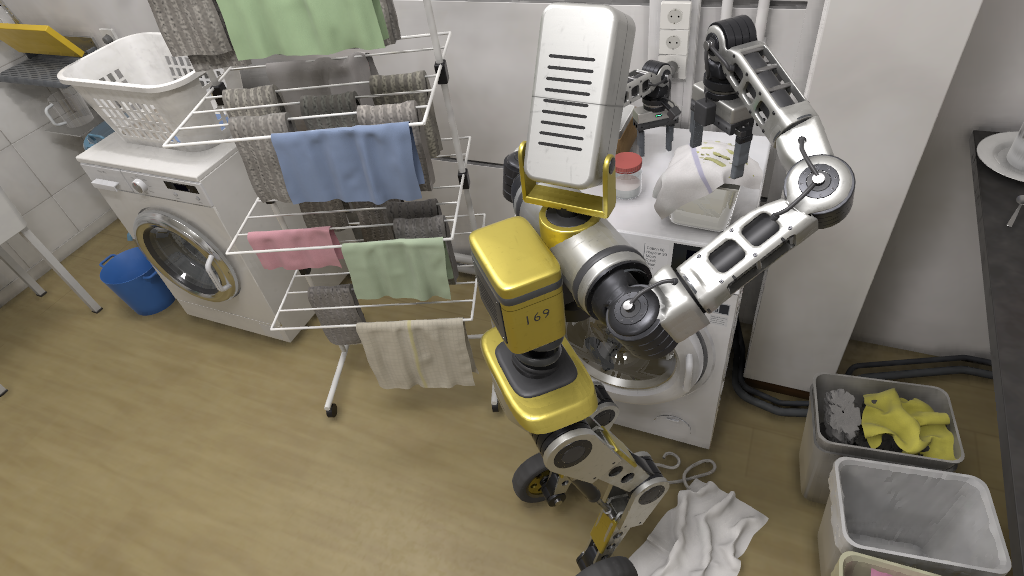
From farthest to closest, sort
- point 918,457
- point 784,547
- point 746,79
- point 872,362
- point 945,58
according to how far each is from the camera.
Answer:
point 872,362 → point 784,547 → point 918,457 → point 945,58 → point 746,79

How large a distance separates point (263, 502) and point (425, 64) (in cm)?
160.0

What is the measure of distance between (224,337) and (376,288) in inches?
51.55

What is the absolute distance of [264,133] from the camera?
147.2 cm

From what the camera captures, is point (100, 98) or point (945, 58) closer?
point (945, 58)

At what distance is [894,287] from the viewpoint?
2.042 meters

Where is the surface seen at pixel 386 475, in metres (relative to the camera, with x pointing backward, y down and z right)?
(-2.088, 0.640, -0.429)

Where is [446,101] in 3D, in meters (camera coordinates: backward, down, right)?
(-1.653, -0.504, -0.177)

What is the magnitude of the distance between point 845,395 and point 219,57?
1.850 meters

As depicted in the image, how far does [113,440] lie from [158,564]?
24.63 inches

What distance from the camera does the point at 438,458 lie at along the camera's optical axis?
6.925ft

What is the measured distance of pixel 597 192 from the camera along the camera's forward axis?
1.675 m

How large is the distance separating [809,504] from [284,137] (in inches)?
70.43

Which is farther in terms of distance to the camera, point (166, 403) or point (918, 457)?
point (166, 403)

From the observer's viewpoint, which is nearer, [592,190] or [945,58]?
[945,58]

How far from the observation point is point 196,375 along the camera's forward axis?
2.530 meters

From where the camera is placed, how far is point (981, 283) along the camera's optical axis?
6.279 feet

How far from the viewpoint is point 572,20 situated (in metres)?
0.863

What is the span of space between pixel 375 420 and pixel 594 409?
1.305 metres

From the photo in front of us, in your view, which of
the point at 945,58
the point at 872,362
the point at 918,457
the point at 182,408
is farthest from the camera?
the point at 182,408

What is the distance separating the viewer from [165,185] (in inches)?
82.75

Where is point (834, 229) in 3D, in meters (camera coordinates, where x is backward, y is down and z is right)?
(-1.611, -0.154, 0.850)

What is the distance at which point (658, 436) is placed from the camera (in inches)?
81.46
